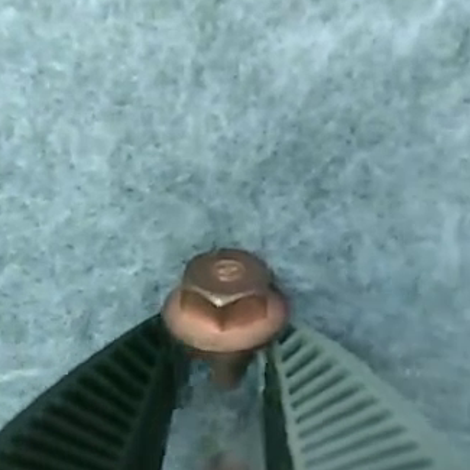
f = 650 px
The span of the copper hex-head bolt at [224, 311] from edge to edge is 1.8 centimetres.
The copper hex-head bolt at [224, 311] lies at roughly 10.0 centimetres from the camera.
